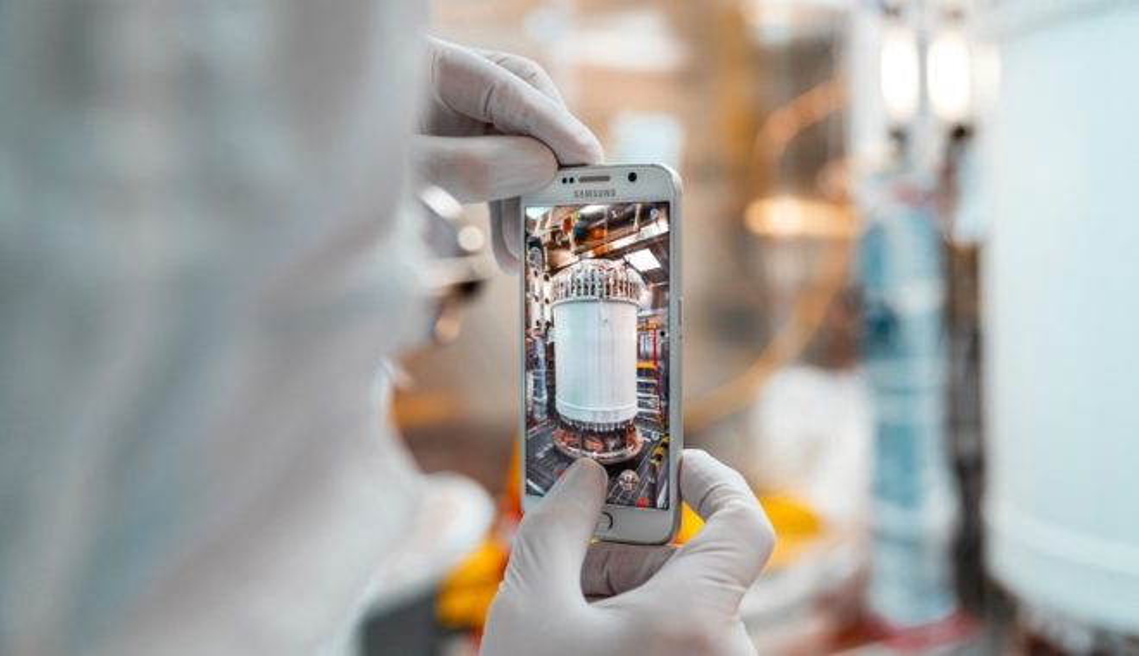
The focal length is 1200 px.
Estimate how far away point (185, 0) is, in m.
0.279
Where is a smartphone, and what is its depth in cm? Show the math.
Pixel: (606, 340)
Edges: (599, 168), (613, 541)
Size in pixels = √((613 - 599)² + (541 - 168)²) = 373 px
True size ≈ 13.9 cm
Depth = focal length × true size / size in pixels = 1200 × 13.9 / 373 = 44.7 cm
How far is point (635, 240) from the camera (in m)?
0.447
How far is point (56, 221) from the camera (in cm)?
27.7
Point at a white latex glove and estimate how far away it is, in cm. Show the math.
Pixel: (496, 135)
Edges: (458, 45), (516, 268)
Size in pixels = √((516 - 458)² + (268 - 45)²) = 230 px
True size ≈ 8.8 cm
Depth = focal length × true size / size in pixels = 1200 × 8.8 / 230 = 45.9 cm
